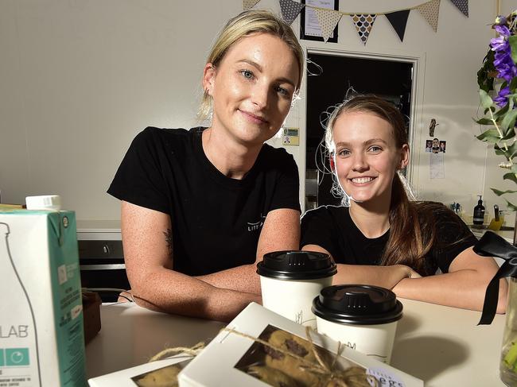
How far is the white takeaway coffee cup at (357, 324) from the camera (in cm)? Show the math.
Endpoints: (311, 310), (402, 310)
Real size ≈ 10.8 cm
Size in pixels = 402 − 311 = 91 px
Focal length ≈ 360 px
Depth = focal length × real size / size in pixels = 360 × 10.8 / 91 = 42.7 cm
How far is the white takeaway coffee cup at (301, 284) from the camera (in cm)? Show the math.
Endpoints: (256, 271), (336, 271)
Real size ≈ 11.7 cm
Size in pixels = 336 − 256 = 80 px
Depth = focal length × real size / size in pixels = 360 × 11.7 / 80 = 52.6 cm
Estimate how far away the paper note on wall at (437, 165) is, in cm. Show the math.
Endpoints: (436, 153), (436, 178)
Real size ≈ 21.1 cm
Size in pixels = 178 − 153 = 25 px
Depth = focal length × real size / size in pixels = 360 × 21.1 / 25 = 303.8 cm
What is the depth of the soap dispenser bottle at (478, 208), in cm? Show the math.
Endpoints: (480, 195), (478, 225)
Real size ≈ 24.6 cm
Size in pixels = √((480 − 478)² + (225 − 195)²) = 30 px
Depth = focal length × real size / size in pixels = 360 × 24.6 / 30 = 295.2 cm
